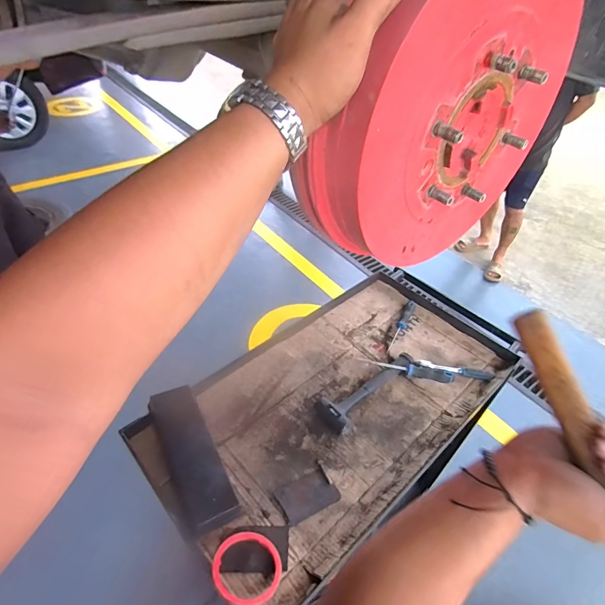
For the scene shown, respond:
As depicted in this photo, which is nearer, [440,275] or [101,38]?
[101,38]

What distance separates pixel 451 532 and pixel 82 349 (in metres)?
0.33

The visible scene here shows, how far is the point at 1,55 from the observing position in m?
0.37

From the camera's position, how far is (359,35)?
0.831 ft

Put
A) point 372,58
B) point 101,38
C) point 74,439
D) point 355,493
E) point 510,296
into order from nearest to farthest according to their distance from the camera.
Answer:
point 74,439, point 372,58, point 101,38, point 355,493, point 510,296

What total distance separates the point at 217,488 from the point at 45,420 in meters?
0.55

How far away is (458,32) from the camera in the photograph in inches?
12.37

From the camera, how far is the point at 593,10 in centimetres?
65.9

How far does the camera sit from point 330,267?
8.929 ft

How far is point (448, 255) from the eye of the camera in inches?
108.31

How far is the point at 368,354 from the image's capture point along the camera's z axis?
0.98 metres

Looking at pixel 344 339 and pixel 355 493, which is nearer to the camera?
pixel 355 493

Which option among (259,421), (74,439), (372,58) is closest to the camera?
(74,439)

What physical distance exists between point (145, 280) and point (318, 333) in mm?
812

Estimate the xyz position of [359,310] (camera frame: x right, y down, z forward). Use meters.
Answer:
(0.159, 0.024, 1.085)

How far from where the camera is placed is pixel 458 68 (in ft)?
1.11

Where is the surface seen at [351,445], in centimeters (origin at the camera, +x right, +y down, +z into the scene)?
(10.3, 30.1, 79.7)

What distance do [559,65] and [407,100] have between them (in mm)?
242

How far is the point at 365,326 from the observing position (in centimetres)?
104.3

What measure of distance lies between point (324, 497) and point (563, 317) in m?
2.12

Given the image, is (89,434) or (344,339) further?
(344,339)

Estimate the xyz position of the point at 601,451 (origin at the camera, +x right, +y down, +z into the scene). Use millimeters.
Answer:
(253, 126, 314)

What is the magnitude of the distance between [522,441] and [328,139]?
0.33 m
